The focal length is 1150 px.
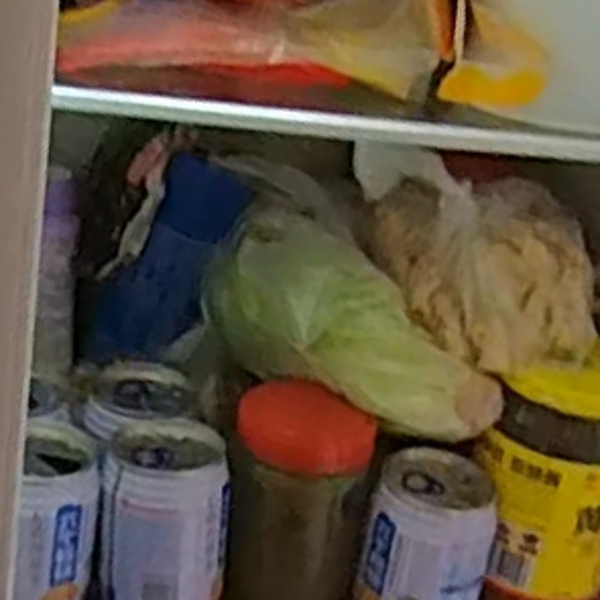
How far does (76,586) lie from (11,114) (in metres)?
0.29

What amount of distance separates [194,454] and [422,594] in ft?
0.44

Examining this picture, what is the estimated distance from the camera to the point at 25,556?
21.06 inches

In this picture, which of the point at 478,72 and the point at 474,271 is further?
the point at 474,271

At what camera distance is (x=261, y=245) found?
0.62 metres

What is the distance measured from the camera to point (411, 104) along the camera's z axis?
0.57 metres

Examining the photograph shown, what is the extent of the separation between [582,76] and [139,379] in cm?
28.7

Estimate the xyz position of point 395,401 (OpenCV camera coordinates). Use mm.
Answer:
(48, 51, 588)

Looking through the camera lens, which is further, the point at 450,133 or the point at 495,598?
the point at 495,598

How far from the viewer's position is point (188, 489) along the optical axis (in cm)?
56.1

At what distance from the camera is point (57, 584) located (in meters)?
0.55

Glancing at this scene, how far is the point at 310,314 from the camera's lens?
57.6 centimetres

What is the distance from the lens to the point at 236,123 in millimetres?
515

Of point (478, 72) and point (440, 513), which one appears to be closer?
point (478, 72)

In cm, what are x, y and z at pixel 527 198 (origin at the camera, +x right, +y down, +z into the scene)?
(12.5, -5.6, 63.8)

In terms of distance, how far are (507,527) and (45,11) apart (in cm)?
38.4

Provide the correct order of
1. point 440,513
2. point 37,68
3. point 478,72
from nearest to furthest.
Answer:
1. point 37,68
2. point 478,72
3. point 440,513

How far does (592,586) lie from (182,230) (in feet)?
1.05

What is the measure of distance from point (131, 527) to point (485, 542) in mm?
179

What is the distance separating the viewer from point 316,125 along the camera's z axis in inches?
20.50

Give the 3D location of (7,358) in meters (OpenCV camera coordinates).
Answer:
(-0.101, 0.020, 0.392)

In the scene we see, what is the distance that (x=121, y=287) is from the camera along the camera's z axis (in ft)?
2.42

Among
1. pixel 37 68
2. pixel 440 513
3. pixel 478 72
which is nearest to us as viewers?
pixel 37 68
